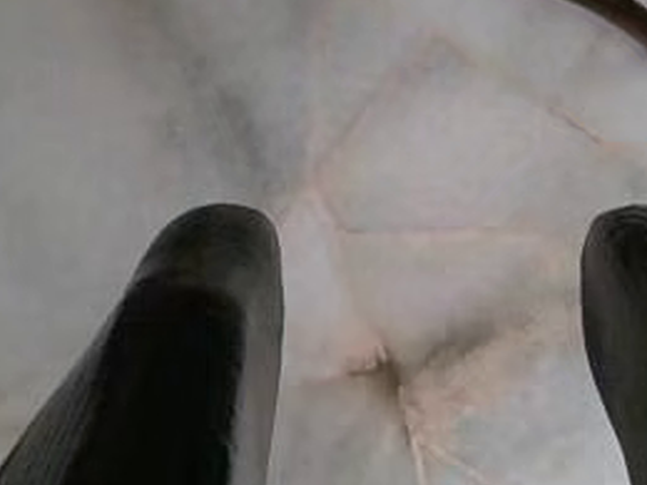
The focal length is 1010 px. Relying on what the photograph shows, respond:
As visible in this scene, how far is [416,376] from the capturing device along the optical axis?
68.6 cm

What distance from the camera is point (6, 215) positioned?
0.739 m

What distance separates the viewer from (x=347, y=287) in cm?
70.6

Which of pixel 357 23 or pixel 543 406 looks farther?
pixel 357 23

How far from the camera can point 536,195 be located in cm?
71.0

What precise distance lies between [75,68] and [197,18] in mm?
102

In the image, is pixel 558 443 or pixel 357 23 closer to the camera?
pixel 558 443

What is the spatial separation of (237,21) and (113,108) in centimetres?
11.6

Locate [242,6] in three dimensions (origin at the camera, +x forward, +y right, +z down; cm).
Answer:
(76.1, -6.2, -18.2)

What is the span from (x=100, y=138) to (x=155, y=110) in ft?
0.151

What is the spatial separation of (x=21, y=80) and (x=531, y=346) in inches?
16.87

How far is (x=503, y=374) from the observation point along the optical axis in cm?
68.2

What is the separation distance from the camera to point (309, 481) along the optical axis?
678 mm

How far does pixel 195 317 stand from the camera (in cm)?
7.0

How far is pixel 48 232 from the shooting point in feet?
2.408

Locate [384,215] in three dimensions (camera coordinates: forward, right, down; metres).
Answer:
(0.715, 0.043, -0.020)

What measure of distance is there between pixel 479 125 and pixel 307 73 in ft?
0.434

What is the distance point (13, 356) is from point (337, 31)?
33.6cm

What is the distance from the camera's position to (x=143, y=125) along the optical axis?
2.451 feet

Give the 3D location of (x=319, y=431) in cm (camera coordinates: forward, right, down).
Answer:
(68.4, -0.3, 12.6)
